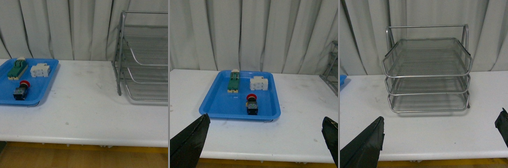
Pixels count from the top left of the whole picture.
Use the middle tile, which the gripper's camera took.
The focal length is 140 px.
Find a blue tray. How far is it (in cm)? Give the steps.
Position in the image: (216, 103)
Opposite edges: (207, 92), (277, 97)
Apparent size = sqrt((277 - 207)^2 + (97 - 92)^2) = 70 px
Physical size ≈ 26.1 cm
Depth = focal length * physical size / apparent size = 140 * 26.1 / 70 = 52.2 cm
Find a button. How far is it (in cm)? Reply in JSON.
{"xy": [251, 103], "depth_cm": 47.2}
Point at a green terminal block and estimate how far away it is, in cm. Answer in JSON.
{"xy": [234, 81], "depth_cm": 60.6}
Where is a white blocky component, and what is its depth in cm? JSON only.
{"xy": [259, 84], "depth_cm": 59.5}
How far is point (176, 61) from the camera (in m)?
0.723
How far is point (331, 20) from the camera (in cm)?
58.2
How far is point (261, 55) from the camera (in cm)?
70.6
